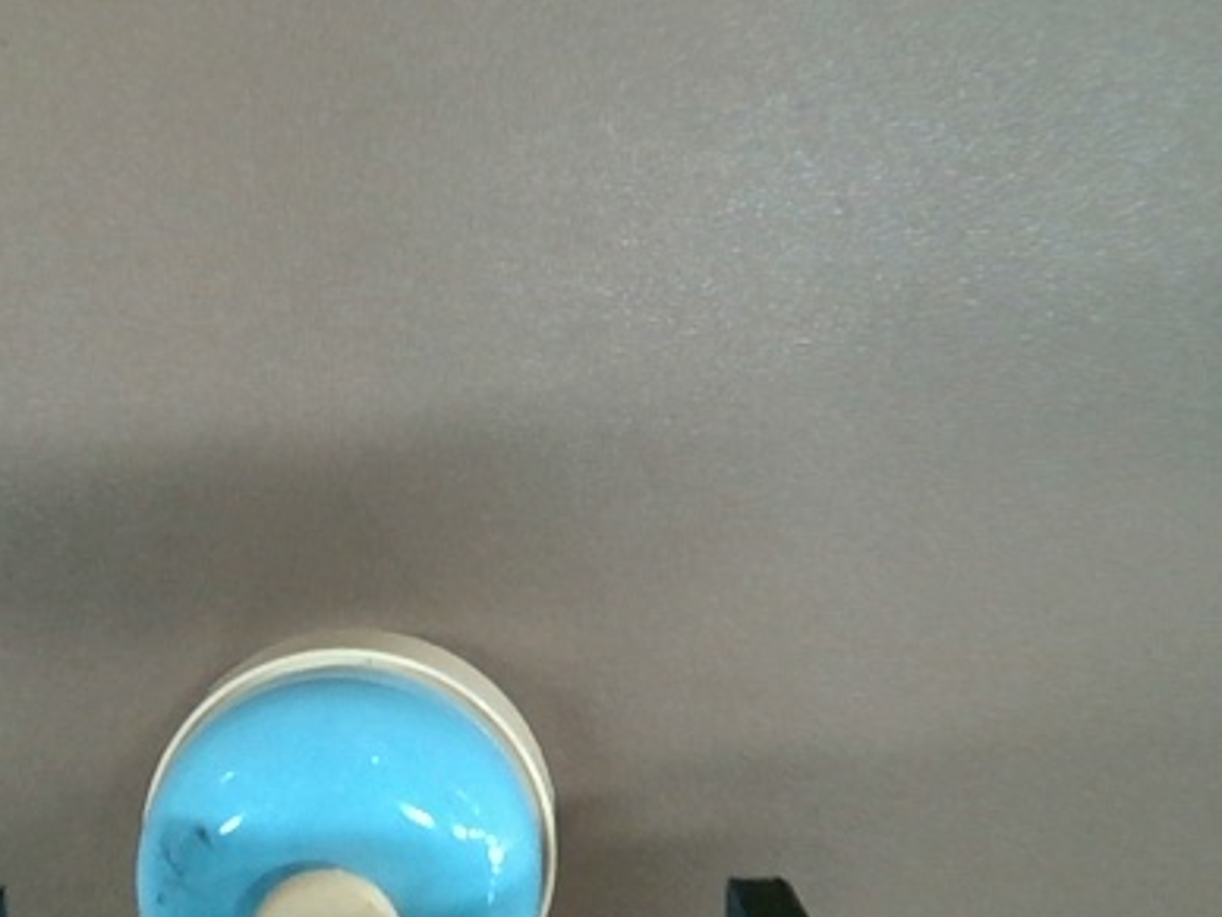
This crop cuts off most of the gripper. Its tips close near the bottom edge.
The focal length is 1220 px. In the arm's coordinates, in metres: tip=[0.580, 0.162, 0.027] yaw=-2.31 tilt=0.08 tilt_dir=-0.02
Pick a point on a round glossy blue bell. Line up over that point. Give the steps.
Round glossy blue bell: pixel (348, 842)
Where the gripper would land: (367, 905)
Offset right in the image ≈ -0.002 m
Offset up in the image ≈ 0.009 m
Image right, in the arm's axes = (cos(yaw), sin(yaw)) = (cos(-2.31), sin(-2.31)) = (-0.674, -0.739)
Image up, in the arm's axes = (-sin(yaw), cos(yaw)) = (0.739, -0.674)
Move = offset right × image right + offset up × image up = -0.002 × (-0.674, -0.739) + 0.009 × (0.739, -0.674) = (0.008, -0.005) m
Goal = tip + move = (0.580, 0.162) + (0.008, -0.005) = (0.588, 0.157) m
Distance to move = √(0.008² + (-0.005)²) = 0.009 m
Lined up already (within 0.02 m)? 0.009 < 0.02, so yes
